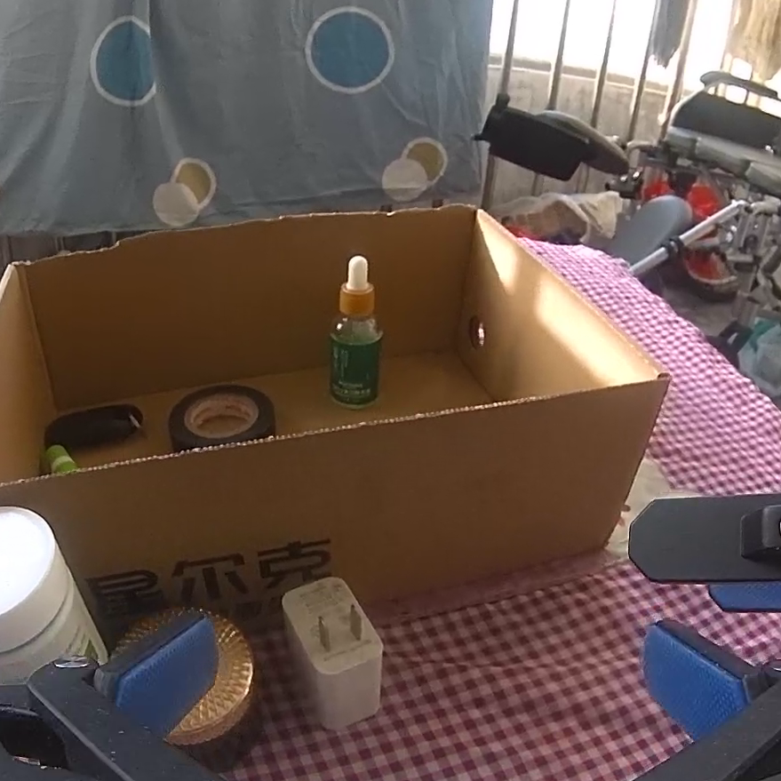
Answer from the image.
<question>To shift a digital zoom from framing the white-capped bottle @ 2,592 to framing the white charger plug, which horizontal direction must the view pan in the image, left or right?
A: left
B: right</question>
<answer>B</answer>
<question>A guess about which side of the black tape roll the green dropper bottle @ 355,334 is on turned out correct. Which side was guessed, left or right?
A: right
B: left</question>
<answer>A</answer>
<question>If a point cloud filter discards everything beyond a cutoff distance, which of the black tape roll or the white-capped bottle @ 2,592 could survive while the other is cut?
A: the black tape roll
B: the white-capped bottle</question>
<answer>B</answer>
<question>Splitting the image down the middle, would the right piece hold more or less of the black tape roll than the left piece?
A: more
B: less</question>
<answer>B</answer>
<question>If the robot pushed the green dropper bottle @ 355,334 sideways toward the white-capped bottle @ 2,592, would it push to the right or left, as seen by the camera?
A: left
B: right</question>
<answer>A</answer>
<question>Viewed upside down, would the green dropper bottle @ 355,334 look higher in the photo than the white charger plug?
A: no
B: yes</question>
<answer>A</answer>
